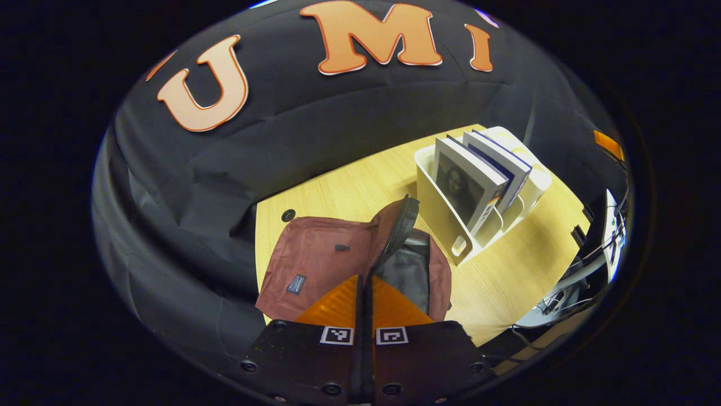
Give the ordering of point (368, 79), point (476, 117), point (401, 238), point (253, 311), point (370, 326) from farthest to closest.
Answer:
point (476, 117)
point (253, 311)
point (368, 79)
point (401, 238)
point (370, 326)

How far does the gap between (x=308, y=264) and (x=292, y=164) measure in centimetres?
37.0

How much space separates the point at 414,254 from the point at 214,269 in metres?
0.71

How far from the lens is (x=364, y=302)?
108 mm

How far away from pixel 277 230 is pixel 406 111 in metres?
0.61

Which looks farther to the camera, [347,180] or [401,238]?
[347,180]

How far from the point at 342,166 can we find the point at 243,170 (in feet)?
1.19

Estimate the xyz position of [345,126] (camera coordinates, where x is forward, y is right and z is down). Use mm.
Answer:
(476, -41, -265)

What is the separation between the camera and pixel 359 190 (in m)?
0.58

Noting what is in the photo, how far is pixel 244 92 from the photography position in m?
0.27

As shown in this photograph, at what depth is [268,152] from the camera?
470mm

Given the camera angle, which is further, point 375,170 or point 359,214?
point 375,170

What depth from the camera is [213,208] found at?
0.50m

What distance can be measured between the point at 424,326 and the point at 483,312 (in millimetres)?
383

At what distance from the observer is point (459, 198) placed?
324mm

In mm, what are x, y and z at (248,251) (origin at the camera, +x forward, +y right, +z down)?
(579, -429, 195)

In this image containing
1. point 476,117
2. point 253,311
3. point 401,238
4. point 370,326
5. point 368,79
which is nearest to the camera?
point 370,326

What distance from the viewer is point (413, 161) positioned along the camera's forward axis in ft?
2.00

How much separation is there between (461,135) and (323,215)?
666mm

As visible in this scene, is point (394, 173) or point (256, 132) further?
point (394, 173)

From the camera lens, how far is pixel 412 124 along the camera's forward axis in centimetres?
54.7

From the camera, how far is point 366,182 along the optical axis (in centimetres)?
59.5

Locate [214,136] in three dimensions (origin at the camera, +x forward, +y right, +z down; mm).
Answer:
(344, -403, -220)
